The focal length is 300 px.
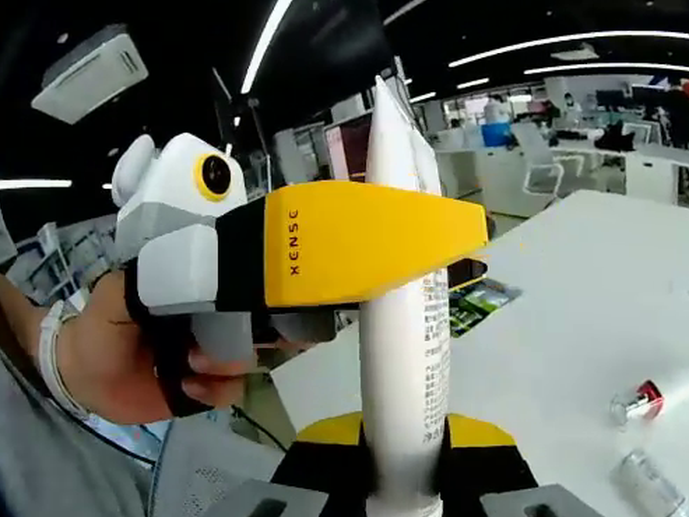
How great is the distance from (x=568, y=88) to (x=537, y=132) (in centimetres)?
376.7

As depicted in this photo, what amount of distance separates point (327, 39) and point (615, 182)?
389.2 centimetres

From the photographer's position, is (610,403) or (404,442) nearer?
(404,442)

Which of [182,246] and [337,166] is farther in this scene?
[337,166]

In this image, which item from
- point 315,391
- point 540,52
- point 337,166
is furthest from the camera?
point 540,52

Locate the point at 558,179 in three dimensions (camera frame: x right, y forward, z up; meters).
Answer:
(1.420, 1.582, 0.583)

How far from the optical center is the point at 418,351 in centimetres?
7.7

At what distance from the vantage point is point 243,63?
3.02 meters

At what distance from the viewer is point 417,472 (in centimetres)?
7.4

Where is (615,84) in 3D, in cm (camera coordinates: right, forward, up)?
(441.8, 280.8, 329.5)

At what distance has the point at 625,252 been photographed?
409 millimetres

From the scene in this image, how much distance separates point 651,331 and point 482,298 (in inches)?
11.65

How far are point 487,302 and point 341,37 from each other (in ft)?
2.06

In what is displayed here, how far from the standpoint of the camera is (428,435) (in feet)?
0.25

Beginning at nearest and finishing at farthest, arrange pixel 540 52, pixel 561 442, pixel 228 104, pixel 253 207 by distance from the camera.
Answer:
pixel 253 207 < pixel 561 442 < pixel 228 104 < pixel 540 52

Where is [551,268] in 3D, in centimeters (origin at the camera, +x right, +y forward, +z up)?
(39.1, 46.4, -1.4)

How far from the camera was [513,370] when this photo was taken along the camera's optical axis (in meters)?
0.30

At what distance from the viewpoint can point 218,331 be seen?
91mm

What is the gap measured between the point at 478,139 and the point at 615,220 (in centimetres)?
256.3

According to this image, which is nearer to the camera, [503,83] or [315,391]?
[315,391]

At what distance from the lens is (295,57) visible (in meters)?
0.75

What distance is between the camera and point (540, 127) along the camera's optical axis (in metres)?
1.97

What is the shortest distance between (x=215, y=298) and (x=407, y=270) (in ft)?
0.16
